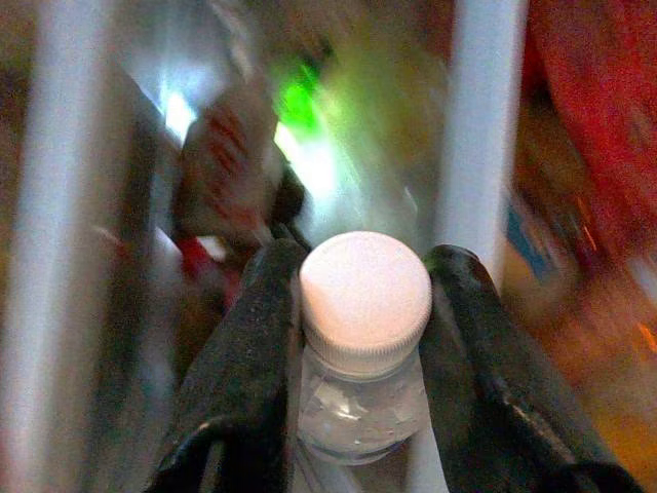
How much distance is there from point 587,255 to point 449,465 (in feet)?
0.89

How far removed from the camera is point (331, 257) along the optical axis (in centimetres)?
8.8

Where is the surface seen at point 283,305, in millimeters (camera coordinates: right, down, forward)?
(-8, 10, 74)

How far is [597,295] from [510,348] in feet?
0.89

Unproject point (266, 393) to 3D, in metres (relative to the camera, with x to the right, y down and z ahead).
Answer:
(-0.009, 0.020, 0.058)

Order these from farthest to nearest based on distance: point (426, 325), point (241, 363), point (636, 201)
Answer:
point (636, 201) → point (426, 325) → point (241, 363)

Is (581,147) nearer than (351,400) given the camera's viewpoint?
No

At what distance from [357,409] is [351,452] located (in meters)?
0.02

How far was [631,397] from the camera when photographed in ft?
0.89

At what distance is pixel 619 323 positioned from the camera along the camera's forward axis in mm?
274

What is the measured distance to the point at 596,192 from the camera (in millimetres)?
274

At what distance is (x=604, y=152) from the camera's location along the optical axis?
0.855ft

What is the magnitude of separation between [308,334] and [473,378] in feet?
0.11

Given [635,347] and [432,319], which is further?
[635,347]

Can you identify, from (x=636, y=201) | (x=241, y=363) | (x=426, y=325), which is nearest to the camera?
(x=241, y=363)

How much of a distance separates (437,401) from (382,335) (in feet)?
0.06

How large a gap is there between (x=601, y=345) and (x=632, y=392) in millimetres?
34

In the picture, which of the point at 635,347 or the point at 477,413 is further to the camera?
the point at 635,347

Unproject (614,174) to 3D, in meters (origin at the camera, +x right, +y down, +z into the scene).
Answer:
(0.180, -0.048, 0.264)

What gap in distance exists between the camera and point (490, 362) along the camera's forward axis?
6.2 centimetres

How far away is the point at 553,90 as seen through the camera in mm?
263

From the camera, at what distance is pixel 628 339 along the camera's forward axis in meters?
0.27

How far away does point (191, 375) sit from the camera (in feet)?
0.20
